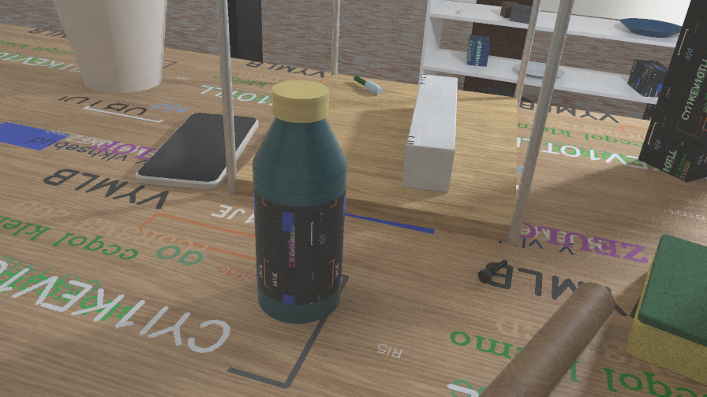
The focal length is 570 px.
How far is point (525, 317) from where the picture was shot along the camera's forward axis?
1.193 ft

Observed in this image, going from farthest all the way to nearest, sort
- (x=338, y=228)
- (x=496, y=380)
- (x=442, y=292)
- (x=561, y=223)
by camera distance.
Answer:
1. (x=561, y=223)
2. (x=442, y=292)
3. (x=338, y=228)
4. (x=496, y=380)

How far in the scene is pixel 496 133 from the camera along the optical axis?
58.9 cm

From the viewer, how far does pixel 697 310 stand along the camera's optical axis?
328 mm

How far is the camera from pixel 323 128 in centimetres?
30.5

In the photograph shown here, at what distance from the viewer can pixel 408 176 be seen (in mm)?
470

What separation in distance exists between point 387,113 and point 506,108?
144mm

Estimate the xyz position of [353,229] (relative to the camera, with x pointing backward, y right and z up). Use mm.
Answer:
(-443, 0, -24)

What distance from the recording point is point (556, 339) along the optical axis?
1.021 ft

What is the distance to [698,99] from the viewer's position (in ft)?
1.703

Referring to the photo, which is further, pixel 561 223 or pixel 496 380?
pixel 561 223

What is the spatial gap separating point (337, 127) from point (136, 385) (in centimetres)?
34.3

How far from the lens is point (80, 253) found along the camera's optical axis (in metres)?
0.398

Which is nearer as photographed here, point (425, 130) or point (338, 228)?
point (338, 228)

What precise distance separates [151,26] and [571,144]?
0.486 metres

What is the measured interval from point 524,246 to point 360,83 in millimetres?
337

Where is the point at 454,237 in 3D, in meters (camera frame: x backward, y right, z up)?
(-0.441, 0.077, -0.030)
